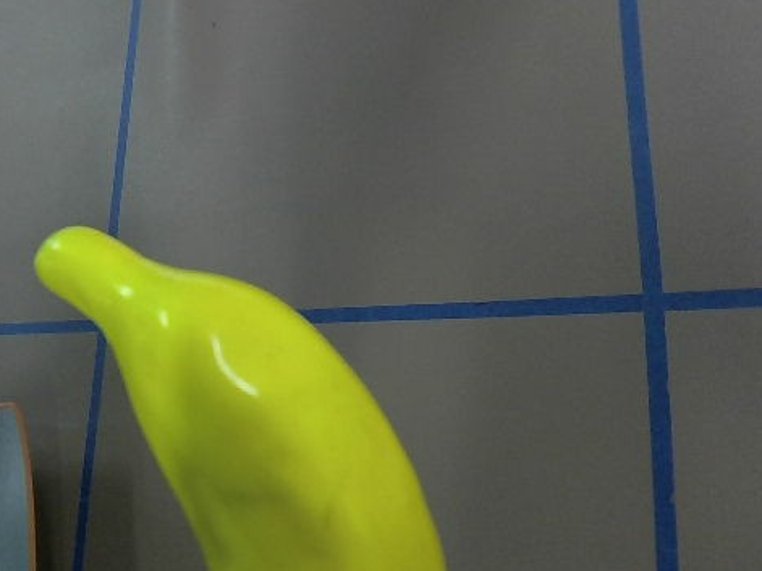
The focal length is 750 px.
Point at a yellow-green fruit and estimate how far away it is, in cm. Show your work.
Location: (283, 463)
Edge pixels: (174, 488), (368, 391)
Size in the image = sqrt((368 - 174)^2 + (488 - 391)^2) = 217 px
True size: about 3.6 cm
Depth = focal length * true size / size in the image = 750 * 3.6 / 217 = 12.4 cm
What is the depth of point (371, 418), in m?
0.123
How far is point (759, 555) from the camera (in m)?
0.363
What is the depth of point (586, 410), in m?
0.420
